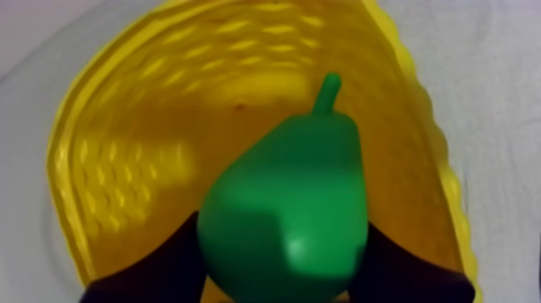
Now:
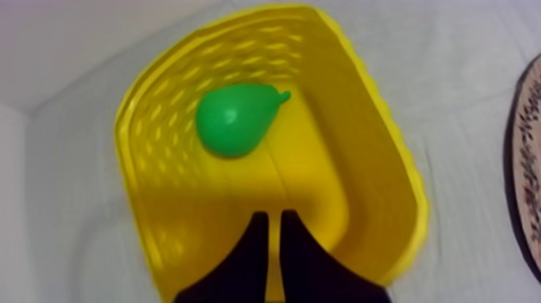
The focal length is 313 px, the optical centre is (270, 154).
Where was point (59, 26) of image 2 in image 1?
out of view
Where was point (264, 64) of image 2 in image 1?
[260, 49]
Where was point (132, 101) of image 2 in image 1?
[71, 115]
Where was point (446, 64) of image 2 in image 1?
[498, 65]
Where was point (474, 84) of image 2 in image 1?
[527, 96]
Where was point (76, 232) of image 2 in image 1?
[43, 232]
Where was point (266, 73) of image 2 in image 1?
[262, 61]
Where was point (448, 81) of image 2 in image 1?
[499, 89]
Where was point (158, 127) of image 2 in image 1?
[114, 139]
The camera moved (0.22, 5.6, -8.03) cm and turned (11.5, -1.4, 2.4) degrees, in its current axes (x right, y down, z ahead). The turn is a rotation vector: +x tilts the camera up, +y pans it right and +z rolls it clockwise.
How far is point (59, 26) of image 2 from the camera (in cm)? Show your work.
Same point in image 1: out of view, so can't triangulate
Estimated depth ~ 30.5 cm
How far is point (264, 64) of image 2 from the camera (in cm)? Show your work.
Same point in image 1: (260, 49)
Lens distortion: small
Without the rotation = (260, 49) rotated by (-11.5, 1.4, -2.4) degrees = (265, 116)
Parallax in y = 116 - 64 = 52 px
Pixels from centre = 116 - 154 = -38 px
Depth = (focal length * move down - pixels from centre * move ahead) / parallax = (313 * 5.6 - (-38) * (-8.03)) / 52 = (1752.8 - 305.14) / 52 = 1447.66 / 52 = 27.8 cm
